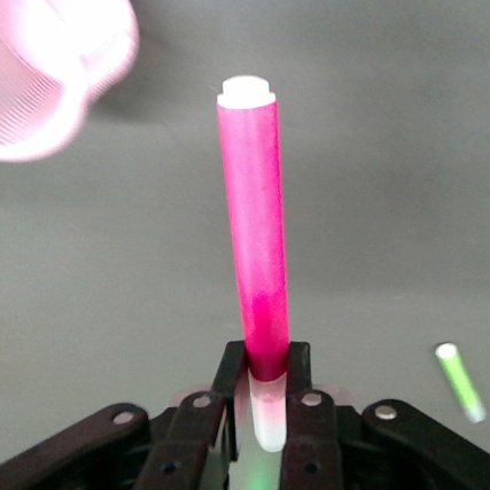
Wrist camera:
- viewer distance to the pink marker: 11 cm
